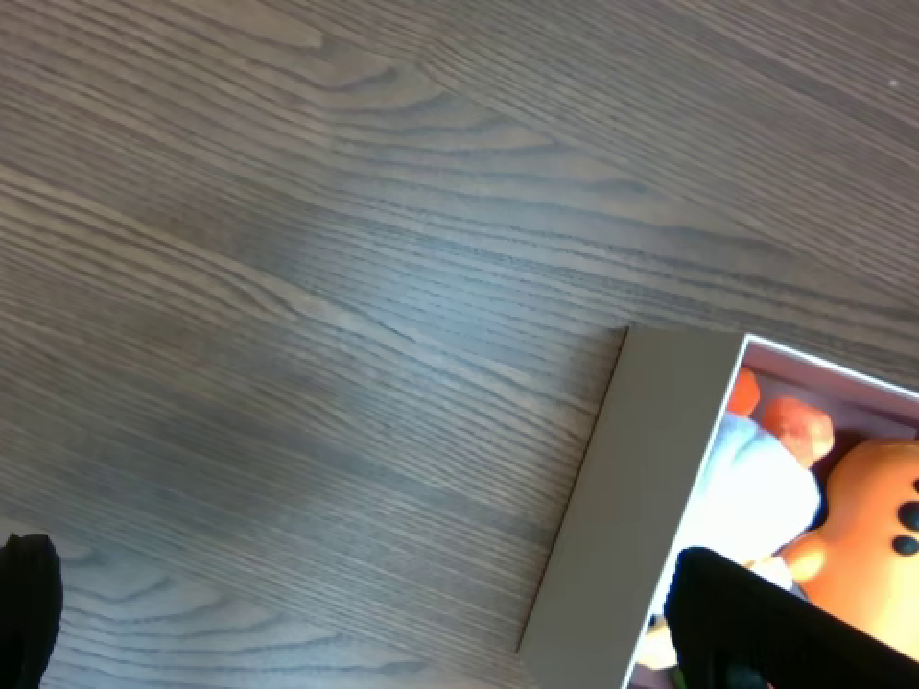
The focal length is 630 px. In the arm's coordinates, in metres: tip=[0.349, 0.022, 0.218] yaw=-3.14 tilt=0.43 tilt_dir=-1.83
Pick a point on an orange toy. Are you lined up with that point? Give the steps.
Orange toy: at (875, 565)
Where the gripper would land: (314, 395)
Gap right in the image ≈ 0.271 m
Gap up in the image ≈ -0.076 m
Image right, in the arm's axes = (cos(yaw), sin(yaw)) = (cos(-3.14), sin(-3.14)) = (-1.000, -0.002)
Image up, in the arm's axes = (-sin(yaw), cos(yaw)) = (0.002, -1.000)
Move = gap right × image right + gap up × image up = 0.271 × (-1.000, -0.002) + (-0.076) × (0.002, -1.000) = (-0.271, 0.075) m
New position = tip + move = (0.349, 0.022) + (-0.271, 0.075) = (0.078, 0.097) m
Distance to move = √((-0.271)² + 0.075²) = 0.281 m
Lined up (within 0.02 m)? 0.281 ≥ 0.02, so no
